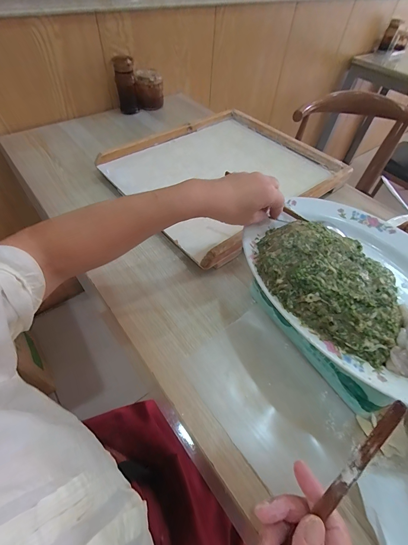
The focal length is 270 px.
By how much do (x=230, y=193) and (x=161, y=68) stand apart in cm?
77.0

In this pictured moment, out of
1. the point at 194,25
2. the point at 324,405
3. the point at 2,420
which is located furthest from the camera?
the point at 194,25

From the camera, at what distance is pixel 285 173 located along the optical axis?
2.095ft

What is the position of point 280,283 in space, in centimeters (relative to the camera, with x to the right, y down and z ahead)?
(8.7, 1.3, 30.1)

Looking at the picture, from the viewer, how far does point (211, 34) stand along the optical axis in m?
0.870

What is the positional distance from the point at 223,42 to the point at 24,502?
4.012ft

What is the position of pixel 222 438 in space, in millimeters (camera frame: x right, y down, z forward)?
(22, 194, 313)

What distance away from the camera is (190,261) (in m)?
0.470

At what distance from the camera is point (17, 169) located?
2.025ft

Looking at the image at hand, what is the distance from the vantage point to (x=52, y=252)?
288mm

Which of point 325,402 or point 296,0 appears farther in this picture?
point 296,0

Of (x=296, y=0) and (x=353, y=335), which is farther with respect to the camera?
(x=296, y=0)

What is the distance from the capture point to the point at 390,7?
4.247 feet

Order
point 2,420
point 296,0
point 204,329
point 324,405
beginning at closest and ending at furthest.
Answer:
point 2,420 < point 324,405 < point 204,329 < point 296,0

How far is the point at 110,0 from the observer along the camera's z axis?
24.74 inches

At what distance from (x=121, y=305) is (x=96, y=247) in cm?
13.3

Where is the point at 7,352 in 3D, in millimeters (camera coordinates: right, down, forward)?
(-173, 71, 236)

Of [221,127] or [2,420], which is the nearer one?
[2,420]

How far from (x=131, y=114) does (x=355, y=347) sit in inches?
33.17

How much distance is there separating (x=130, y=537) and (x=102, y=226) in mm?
302

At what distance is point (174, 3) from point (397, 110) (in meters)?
0.818

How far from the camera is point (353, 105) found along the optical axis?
38.67 inches

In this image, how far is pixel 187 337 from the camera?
390 mm
